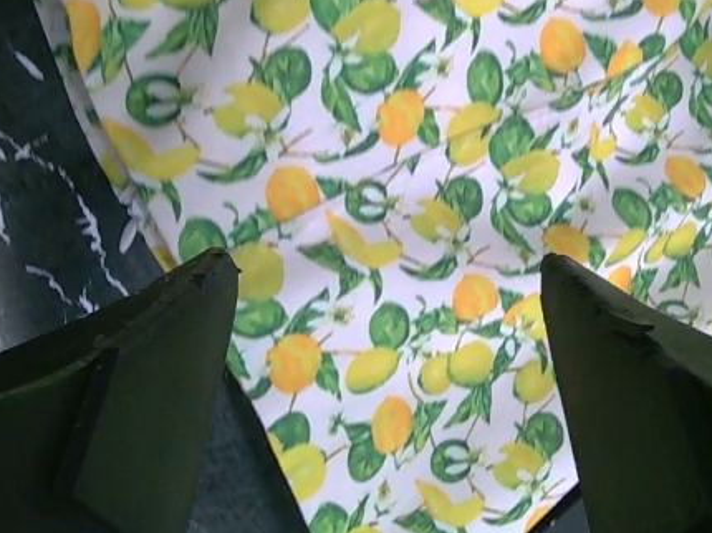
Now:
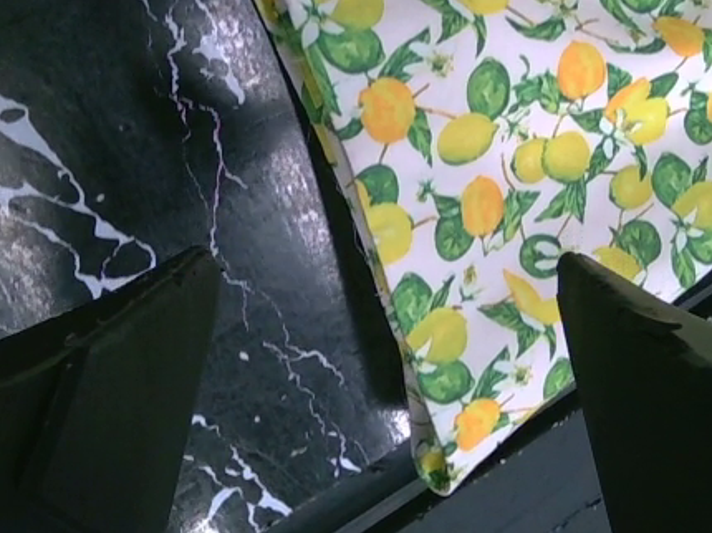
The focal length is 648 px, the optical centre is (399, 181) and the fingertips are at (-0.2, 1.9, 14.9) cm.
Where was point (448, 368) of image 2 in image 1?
out of view
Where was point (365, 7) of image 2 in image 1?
[266, 279]
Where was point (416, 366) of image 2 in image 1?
out of view
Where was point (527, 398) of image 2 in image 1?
out of view
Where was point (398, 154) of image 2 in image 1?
[307, 399]
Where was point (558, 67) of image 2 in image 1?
[453, 299]
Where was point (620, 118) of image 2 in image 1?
[519, 321]
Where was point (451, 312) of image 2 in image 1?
[367, 529]
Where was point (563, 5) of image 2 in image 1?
[456, 240]
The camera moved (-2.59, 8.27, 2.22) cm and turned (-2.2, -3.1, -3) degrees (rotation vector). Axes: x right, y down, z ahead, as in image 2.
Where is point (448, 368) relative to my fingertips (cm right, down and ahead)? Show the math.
Match in image 1: out of view, so can't triangulate
Depth by eye ≈ 24.7 cm
Right of the camera = (x − centre x) × depth / focal length = (448 − 399) × 24.7 / 648 = 1.9 cm
Down from the camera = (y − centre y) × depth / focal length = (368 − 181) × 24.7 / 648 = 7.1 cm
From the fingertips = (right, down, depth) − fingertips = (1.9, 7.1, 24.7) − (-0.2, 1.9, 14.9) = (2.1, 5.2, 9.8) cm
Between the fingers? no
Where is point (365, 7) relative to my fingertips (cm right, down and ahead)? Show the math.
Match in image 1: (266, 279)
Lens distortion: small
With the camera's turn undone = (266, 279) rotated by (2.2, 3.1, 3) degrees = (299, 247)
Parallax in y = 247 − 7 = 240 px
Pixels from centre = 247 − 181 = 66 px
Depth = (focal length × move down − pixels from centre × move ahead) / parallax = (648 × 8.27 − 66 × 2.22) / 240 = (5358.96 − 146.52) / 240 = 5212.44 / 240 = 21.7 cm
Right of the camera = (x − centre x) × depth / focal length = (365 − 399) × 21.7 / 648 = -1.1 cm
Down from the camera = (y − centre y) × depth / focal length = (7 − 181) × 21.7 / 648 = -5.8 cm
From the fingertips = (right, down, depth) − fingertips = (-1.1, -5.8, 21.7) − (-0.2, 1.9, 14.9) = (-0.9, -7.7, 6.8) cm
Between the fingers? no
